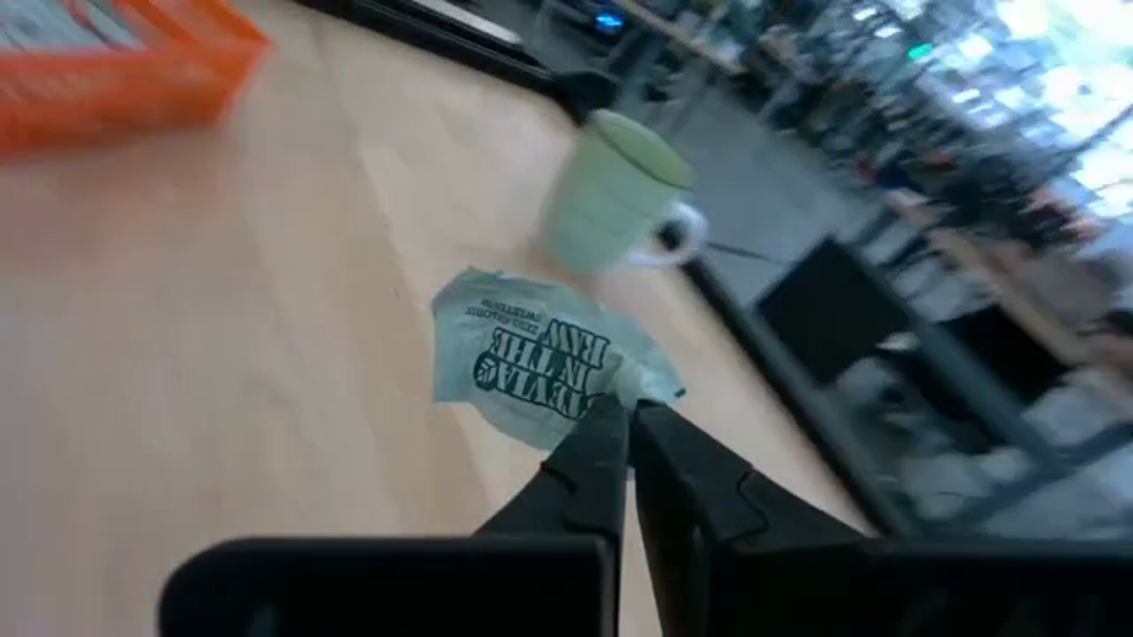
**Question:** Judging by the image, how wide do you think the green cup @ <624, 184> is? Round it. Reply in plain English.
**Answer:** 5 inches or so.

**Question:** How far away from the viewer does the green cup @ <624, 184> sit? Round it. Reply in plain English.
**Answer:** Estimated at 15 inches.

